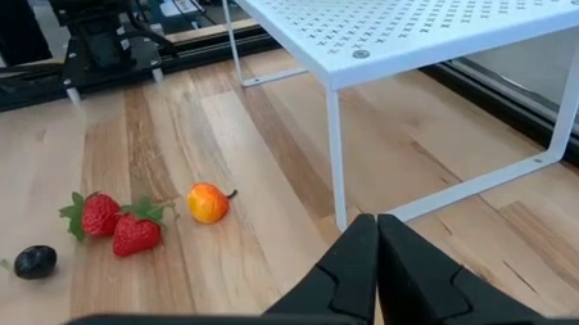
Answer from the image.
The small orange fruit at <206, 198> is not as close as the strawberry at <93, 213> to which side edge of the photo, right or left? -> Left
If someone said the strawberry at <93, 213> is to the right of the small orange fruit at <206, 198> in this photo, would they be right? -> No
